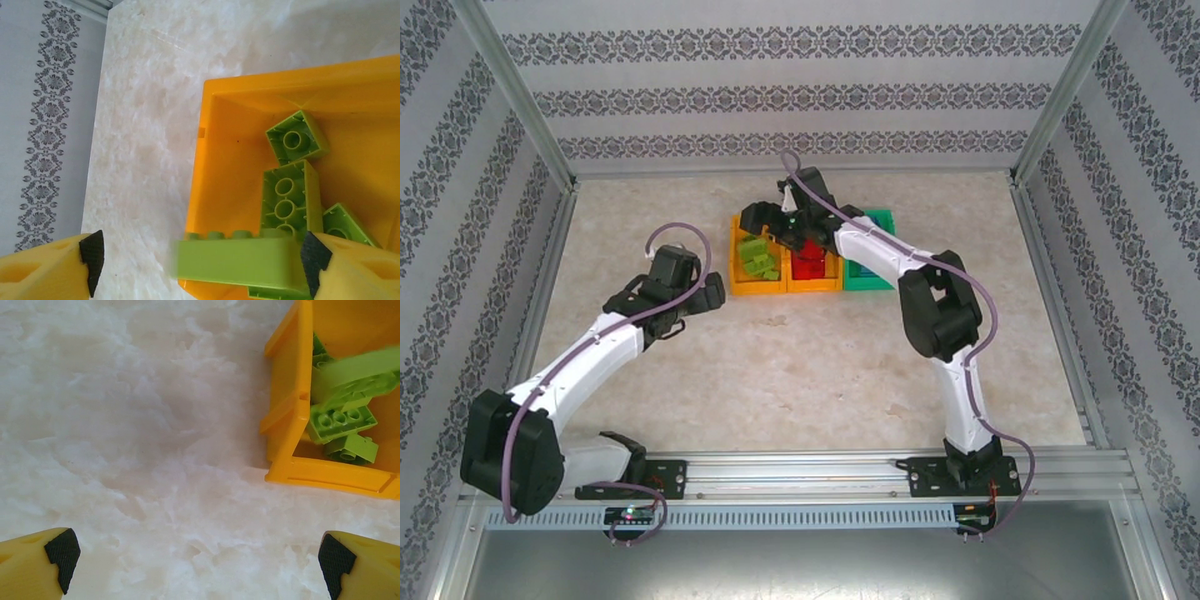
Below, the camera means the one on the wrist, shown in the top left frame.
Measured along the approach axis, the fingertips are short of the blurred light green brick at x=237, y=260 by 17 mm.
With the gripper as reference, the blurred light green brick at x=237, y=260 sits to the right.
